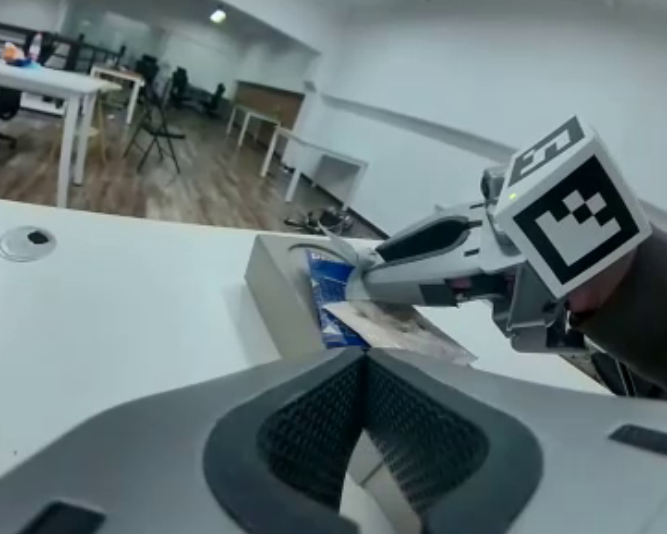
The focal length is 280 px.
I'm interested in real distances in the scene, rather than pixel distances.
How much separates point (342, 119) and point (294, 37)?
5.053 feet

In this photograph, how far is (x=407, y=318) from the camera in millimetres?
227

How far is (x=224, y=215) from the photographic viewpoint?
7.399ft

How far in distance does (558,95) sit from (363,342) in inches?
107.93

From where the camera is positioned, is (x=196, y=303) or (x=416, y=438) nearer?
(x=416, y=438)

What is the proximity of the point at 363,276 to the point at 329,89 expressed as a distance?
4624 millimetres

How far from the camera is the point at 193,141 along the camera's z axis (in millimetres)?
3927

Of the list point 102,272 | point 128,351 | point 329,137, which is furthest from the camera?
point 329,137

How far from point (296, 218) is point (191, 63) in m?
4.647

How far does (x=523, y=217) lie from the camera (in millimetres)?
118

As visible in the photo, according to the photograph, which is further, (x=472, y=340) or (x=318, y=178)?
(x=318, y=178)

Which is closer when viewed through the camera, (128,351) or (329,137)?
(128,351)

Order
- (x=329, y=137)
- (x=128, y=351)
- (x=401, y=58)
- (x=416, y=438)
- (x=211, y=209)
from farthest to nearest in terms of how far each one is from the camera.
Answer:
(x=329, y=137) → (x=401, y=58) → (x=211, y=209) → (x=128, y=351) → (x=416, y=438)

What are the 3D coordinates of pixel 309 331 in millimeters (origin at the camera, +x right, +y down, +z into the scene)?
(-18, 49, 215)

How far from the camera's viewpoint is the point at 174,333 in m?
0.233

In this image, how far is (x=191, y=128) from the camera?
463.7 cm

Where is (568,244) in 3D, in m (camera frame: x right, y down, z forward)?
(0.118, -0.007, 0.114)

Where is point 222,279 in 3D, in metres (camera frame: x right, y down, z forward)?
(-0.129, 0.017, 0.323)

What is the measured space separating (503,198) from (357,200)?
11.903 ft

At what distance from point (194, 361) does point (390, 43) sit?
161.84 inches

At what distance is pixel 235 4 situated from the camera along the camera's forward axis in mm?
2751

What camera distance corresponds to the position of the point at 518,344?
18.4 centimetres

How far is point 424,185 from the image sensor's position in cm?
284.5
